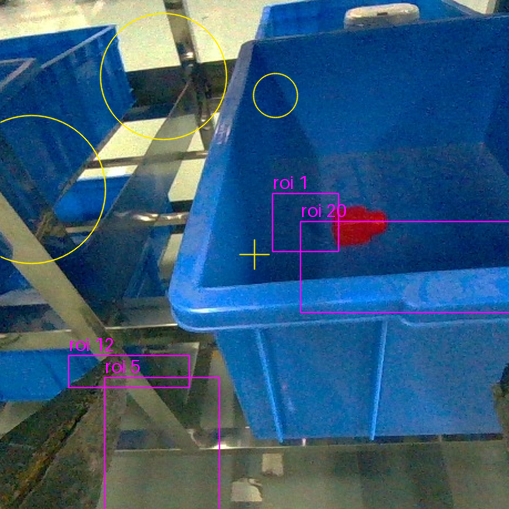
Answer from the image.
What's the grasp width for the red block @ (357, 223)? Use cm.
4.5

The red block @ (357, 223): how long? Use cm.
6.3

